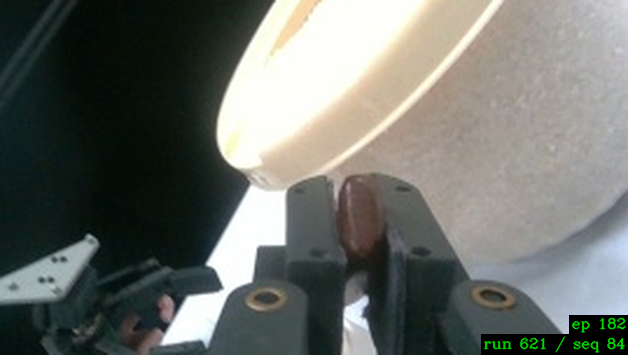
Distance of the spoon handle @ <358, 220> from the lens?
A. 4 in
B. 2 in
A. 4 in
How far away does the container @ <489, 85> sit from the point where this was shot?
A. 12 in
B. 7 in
B. 7 in
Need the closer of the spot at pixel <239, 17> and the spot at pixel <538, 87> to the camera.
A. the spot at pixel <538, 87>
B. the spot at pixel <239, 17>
A. the spot at pixel <538, 87>
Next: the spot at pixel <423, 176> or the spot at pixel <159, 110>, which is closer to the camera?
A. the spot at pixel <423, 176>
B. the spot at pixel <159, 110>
A. the spot at pixel <423, 176>
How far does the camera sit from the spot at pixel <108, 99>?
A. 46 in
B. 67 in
A. 46 in
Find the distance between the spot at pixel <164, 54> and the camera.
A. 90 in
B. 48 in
B. 48 in
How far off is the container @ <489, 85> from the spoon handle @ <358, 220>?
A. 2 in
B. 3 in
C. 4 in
C. 4 in
